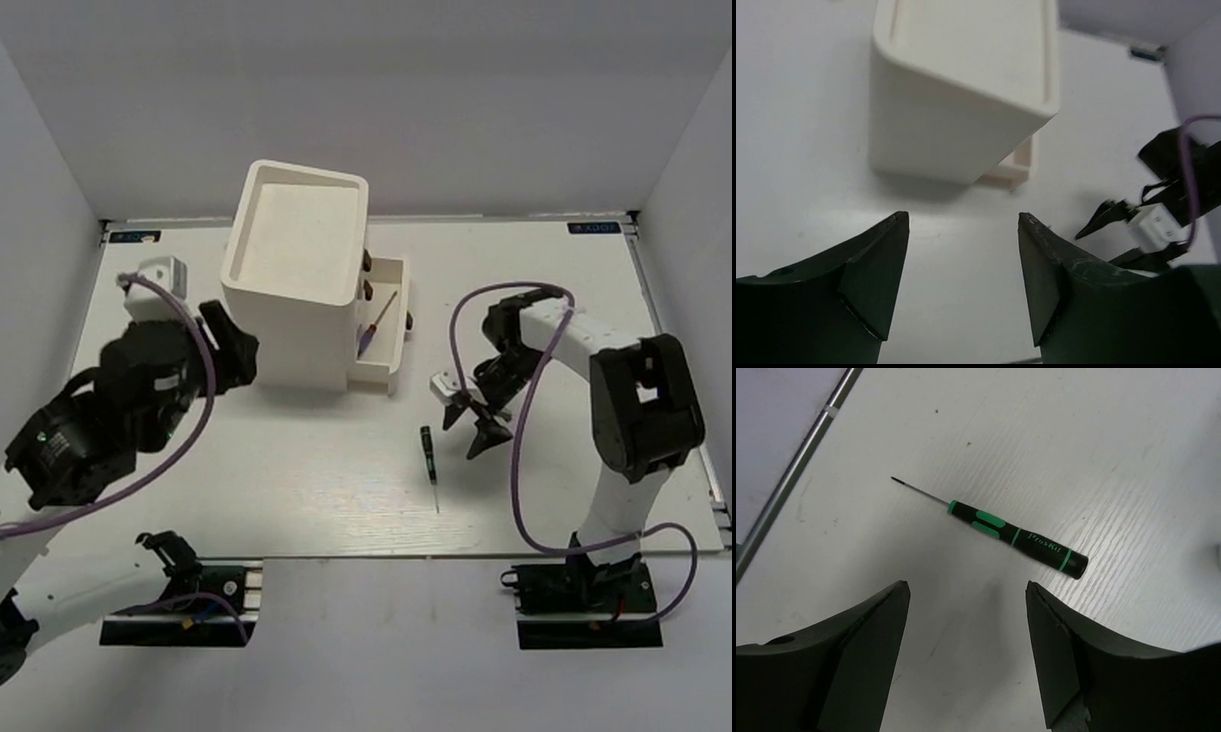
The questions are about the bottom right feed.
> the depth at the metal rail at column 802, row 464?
Approximately 22.6 cm.
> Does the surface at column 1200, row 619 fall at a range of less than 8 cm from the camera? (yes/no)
No.
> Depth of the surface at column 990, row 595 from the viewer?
Approximately 20.7 cm.
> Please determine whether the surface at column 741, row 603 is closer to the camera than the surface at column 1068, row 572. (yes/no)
No.
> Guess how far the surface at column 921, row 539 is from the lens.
Approximately 21.4 cm.
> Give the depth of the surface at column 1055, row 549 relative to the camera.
Approximately 19.2 cm.
